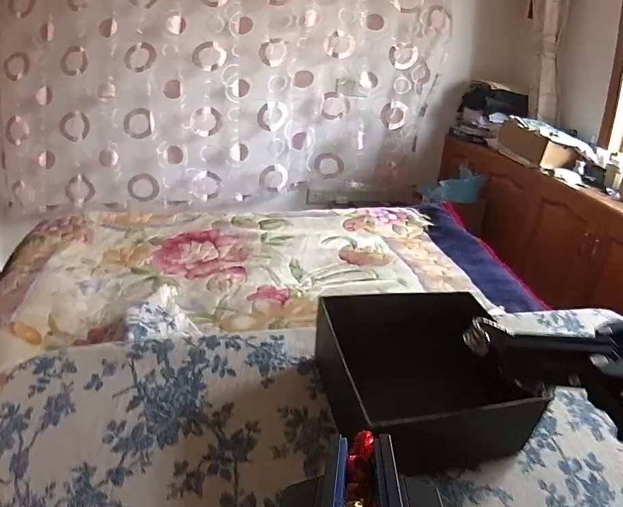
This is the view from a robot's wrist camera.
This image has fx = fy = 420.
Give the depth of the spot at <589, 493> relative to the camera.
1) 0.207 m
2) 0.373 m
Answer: 1) 0.207 m
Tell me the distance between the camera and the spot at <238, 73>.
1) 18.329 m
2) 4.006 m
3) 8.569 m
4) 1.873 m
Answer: 4) 1.873 m
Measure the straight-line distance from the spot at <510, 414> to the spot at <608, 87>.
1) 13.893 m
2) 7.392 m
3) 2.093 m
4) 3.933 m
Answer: 3) 2.093 m
